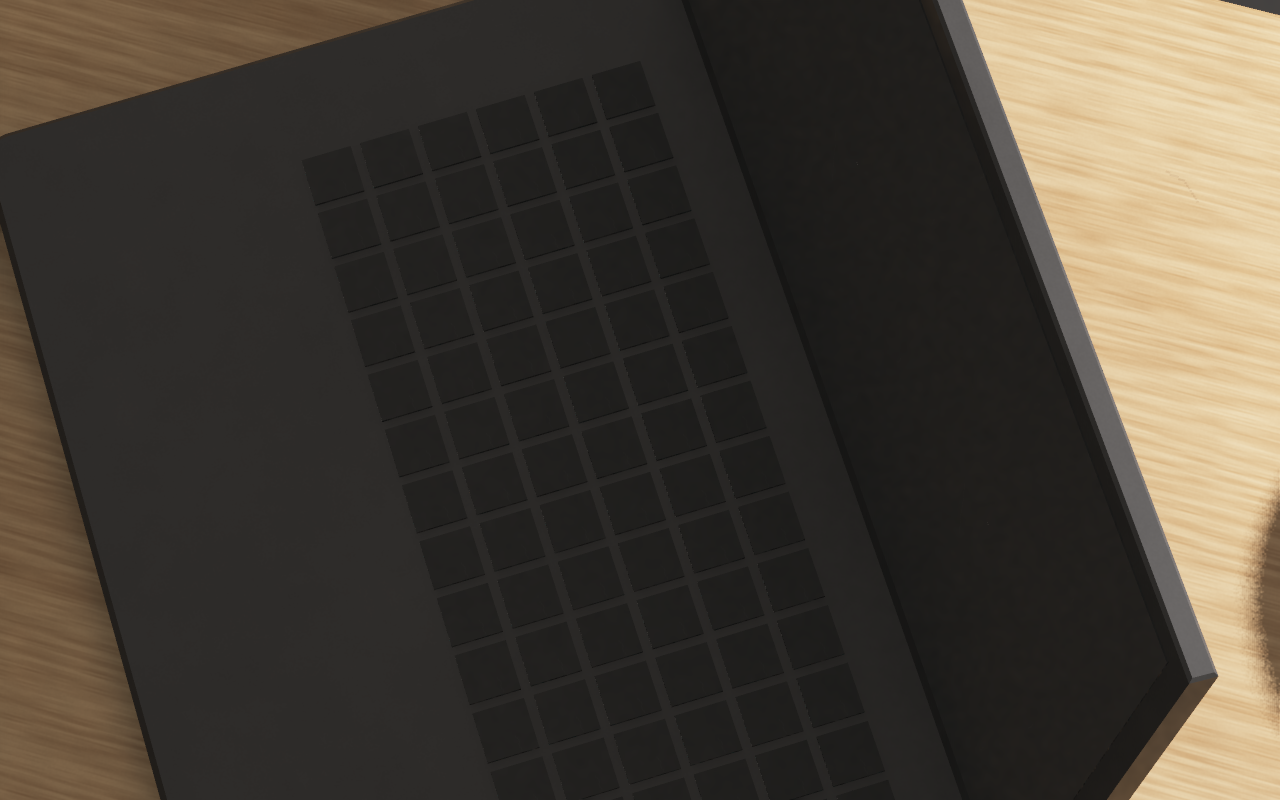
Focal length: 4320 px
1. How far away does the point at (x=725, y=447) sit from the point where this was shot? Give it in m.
About 1.31 meters
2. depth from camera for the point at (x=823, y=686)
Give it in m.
About 1.28 meters
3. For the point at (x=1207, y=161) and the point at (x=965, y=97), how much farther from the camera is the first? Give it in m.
About 0.23 meters
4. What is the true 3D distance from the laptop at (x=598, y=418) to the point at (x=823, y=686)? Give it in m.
About 0.11 meters
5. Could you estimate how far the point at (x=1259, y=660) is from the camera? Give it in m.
About 1.29 meters
